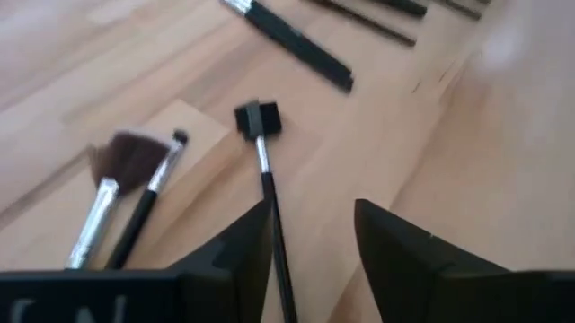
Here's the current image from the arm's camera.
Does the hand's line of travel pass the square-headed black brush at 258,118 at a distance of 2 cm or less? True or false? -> false
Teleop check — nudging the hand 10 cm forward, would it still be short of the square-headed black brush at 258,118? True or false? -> false
